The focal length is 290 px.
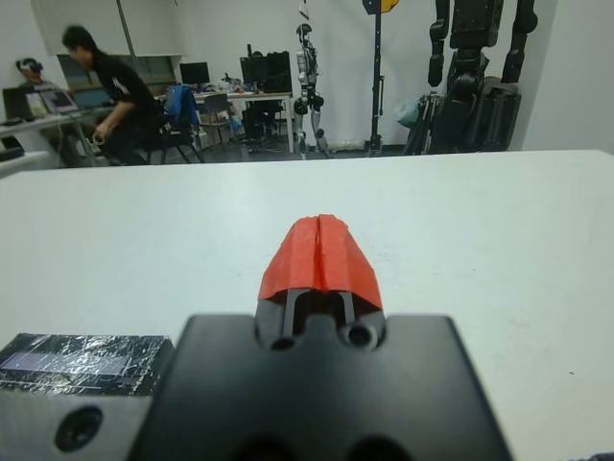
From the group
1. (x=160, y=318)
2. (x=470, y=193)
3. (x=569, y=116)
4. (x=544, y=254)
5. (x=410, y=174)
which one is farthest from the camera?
(x=569, y=116)

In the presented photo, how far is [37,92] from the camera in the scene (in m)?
1.884

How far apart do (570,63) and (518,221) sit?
6.524ft

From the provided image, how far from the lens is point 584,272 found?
0.241 meters

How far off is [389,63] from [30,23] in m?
3.032

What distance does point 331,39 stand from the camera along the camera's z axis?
7.504 feet

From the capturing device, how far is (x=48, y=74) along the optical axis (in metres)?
2.455

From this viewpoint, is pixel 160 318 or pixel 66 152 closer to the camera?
pixel 160 318

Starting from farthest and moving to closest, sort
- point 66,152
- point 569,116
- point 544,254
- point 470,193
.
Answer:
point 66,152 > point 569,116 > point 470,193 > point 544,254

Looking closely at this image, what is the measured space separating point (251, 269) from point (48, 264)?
0.765 feet

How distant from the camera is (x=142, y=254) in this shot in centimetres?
31.4

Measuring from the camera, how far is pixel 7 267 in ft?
1.013

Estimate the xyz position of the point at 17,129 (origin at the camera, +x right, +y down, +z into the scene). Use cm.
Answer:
(-183.8, -73.5, 169.6)

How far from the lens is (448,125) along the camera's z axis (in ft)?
5.173

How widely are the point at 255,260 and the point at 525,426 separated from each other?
23.6 centimetres

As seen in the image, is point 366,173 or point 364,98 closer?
point 366,173

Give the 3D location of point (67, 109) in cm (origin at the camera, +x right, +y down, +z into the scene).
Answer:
(-183.6, -103.0, 207.0)

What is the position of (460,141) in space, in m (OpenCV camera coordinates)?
(0.848, -0.627, 1.676)

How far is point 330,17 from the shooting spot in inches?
87.53

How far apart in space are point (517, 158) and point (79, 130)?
285.7cm

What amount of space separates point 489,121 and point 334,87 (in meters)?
1.246

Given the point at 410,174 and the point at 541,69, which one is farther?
the point at 541,69

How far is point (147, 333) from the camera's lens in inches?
8.48
